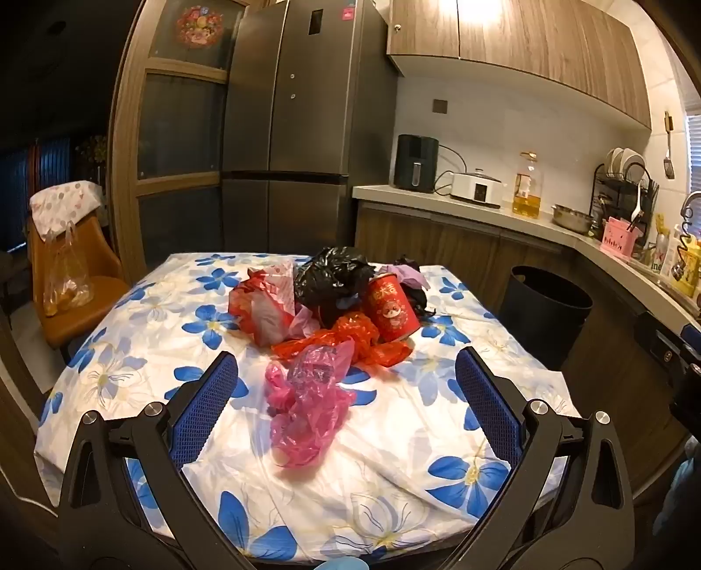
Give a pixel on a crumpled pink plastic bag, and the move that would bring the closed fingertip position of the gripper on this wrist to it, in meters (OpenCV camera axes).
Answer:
(306,403), offset (-0.030, 0.058, 0.053)

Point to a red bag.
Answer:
(350,340)

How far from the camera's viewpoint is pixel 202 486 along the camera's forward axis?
0.492 feet

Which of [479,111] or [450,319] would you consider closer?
[450,319]

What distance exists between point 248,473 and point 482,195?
4.234 feet

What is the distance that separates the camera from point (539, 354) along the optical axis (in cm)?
42.7

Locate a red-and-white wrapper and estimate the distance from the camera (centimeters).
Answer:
[267,302], 29.7 centimeters

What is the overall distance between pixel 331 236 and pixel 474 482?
39.12 inches

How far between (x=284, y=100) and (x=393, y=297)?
103.9 centimetres

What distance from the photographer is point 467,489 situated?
184mm

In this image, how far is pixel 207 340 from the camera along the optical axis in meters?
0.315

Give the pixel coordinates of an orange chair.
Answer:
(107, 291)

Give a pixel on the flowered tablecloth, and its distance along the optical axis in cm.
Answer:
(437, 442), 23.5 cm

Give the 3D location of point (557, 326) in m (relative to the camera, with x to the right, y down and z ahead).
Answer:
(0.402, 0.090, 0.391)

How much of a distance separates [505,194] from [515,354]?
1.276 meters

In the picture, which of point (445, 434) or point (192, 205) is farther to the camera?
point (192, 205)

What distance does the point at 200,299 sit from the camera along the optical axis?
0.408m

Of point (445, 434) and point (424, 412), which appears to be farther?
point (424, 412)

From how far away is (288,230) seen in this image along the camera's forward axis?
115.4cm

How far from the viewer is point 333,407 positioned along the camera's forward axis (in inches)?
7.56

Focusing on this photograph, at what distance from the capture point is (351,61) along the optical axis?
0.778 metres

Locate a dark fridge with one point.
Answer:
(285, 153)

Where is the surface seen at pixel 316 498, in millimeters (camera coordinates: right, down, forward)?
(-26, 185, 169)
